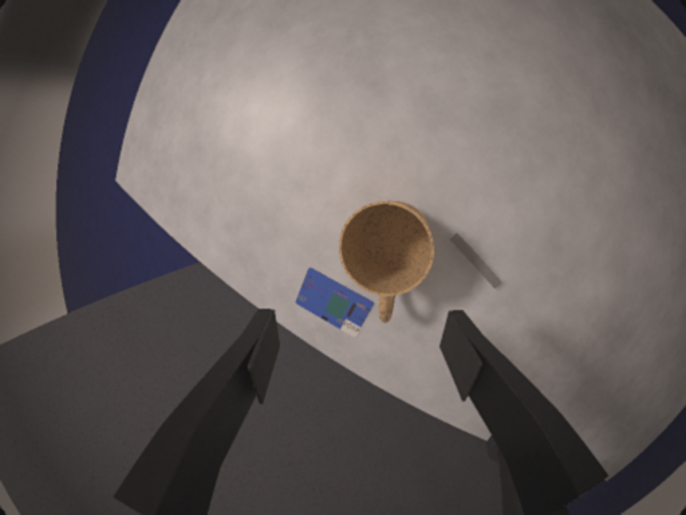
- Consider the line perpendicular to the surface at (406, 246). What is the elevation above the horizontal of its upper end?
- ~90 degrees
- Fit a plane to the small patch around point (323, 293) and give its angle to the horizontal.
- ~0 degrees
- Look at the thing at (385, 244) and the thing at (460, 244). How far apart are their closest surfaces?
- ~20 millimeters
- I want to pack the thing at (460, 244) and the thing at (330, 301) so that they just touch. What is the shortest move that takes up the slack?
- ~107 millimeters
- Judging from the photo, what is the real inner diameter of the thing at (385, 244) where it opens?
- ~71 millimeters
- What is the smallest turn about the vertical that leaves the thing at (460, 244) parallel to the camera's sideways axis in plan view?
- ~41 degrees
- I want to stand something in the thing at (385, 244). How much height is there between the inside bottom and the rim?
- ~64 millimeters
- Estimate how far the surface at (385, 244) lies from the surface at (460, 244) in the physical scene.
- ~76 millimeters
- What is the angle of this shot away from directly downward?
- ~23 degrees
